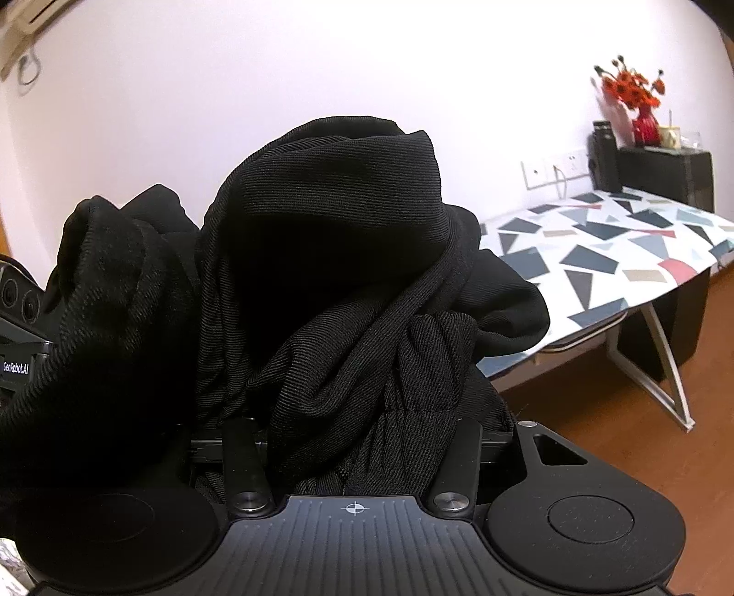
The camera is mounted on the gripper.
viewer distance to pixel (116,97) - 63.3 centimetres
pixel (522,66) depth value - 73.3 centimetres
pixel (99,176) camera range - 72.7 centimetres
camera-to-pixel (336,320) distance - 9.1 centimetres
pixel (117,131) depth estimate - 68.2 centimetres
